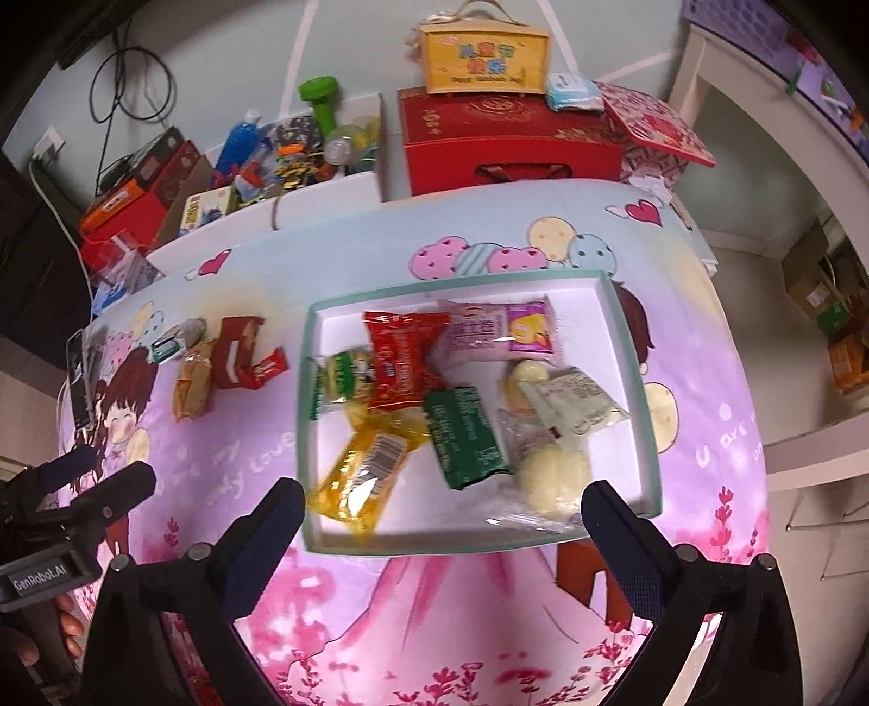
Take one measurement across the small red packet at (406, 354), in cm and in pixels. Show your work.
Real span: about 7.4 cm
Edges: (406, 314), (406, 407)
Span in pixels = 407 - 314 = 93 px
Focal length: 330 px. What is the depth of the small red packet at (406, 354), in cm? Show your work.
Depth = focal length * real span / span in pixels = 330 * 7.4 / 93 = 26.3 cm
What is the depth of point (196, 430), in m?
0.294
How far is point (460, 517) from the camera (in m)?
0.251
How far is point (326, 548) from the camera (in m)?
0.242
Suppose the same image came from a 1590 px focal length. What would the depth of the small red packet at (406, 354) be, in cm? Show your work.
Depth = focal length * real span / span in pixels = 1590 * 7.4 / 93 = 126.5 cm
